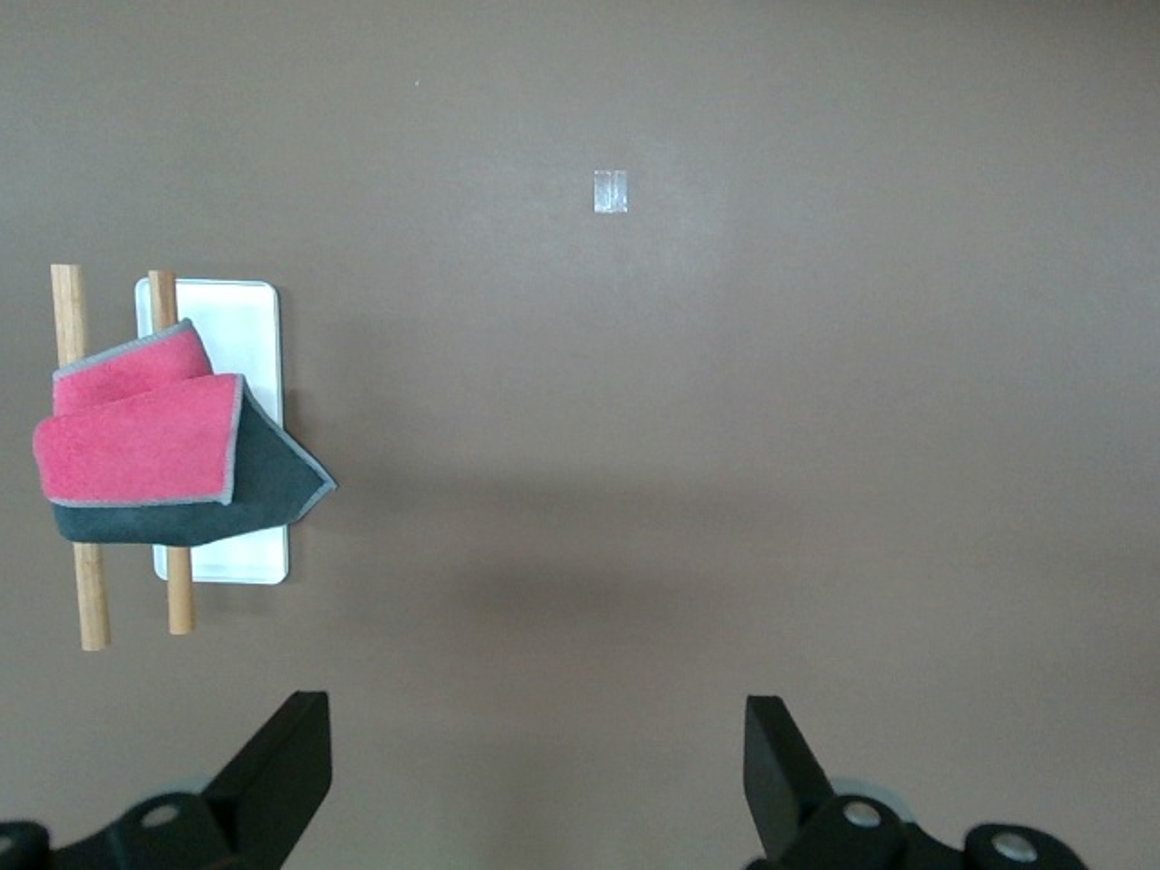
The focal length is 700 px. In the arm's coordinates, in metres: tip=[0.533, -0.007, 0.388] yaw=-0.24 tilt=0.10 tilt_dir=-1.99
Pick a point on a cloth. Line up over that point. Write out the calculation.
Cloth: pixel (158, 452)
Going straight down, the gripper lands at: (582, 427)
Offset right in the image ≈ -0.263 m
Offset up in the image ≈ 0.008 m (as if seen from straight overhead; perspective puts the point's pixel below the landing spot)
Image right, in the arm's axes = (cos(yaw), sin(yaw)) = (cos(-0.24), sin(-0.24)) = (0.971, -0.238)
Image up, in the arm's axes = (-sin(yaw), cos(yaw)) = (0.238, 0.971)
Move = offset right × image right + offset up × image up = -0.263 × (0.971, -0.238) + 0.008 × (0.238, 0.971) = (-0.253, 0.070) m
Goal = tip + move = (0.533, -0.007) + (-0.253, 0.070) = (0.280, 0.063) m
Length of the move = √((-0.253)² + 0.070²) = 0.263 m
Lined up already (within 0.02 m)? 0.263 ≥ 0.02, so no
